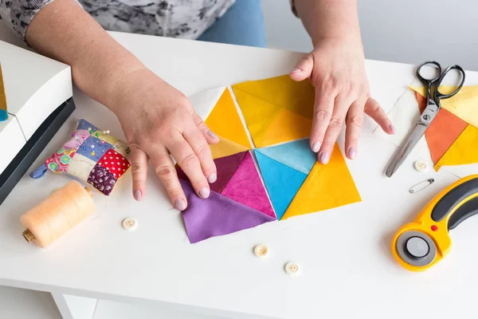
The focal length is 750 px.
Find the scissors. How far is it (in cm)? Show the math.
Pixel: (425, 113)
Endpoints: (390, 176), (450, 65)
Size in pixels = √((450 − 390)² + (176 − 65)²) = 126 px
Real size ≈ 17.7 cm
Distance = focal length × real size ÷ size in pixels = 750 × 17.7 ÷ 126 = 105.4 cm
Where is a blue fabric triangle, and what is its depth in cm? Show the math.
Pixel: (280, 182)
Endpoints: (256, 150), (288, 205)
Size in pixels = √((288 − 256)² + (205 − 150)²) = 64 px
Real size ≈ 8.5 cm
Distance = focal length × real size ÷ size in pixels = 750 × 8.5 ÷ 64 = 99.6 cm
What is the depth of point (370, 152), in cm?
104.0
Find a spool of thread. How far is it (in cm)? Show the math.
Pixel: (57, 214)
Endpoints: (25, 238), (91, 191)
Size in pixels = √((91 − 25)² + (238 − 191)²) = 81 px
Real size ≈ 10.0 cm
Distance = focal length × real size ÷ size in pixels = 750 × 10.0 ÷ 81 = 92.6 cm
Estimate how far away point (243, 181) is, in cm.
100.2
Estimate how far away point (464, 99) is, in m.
1.095
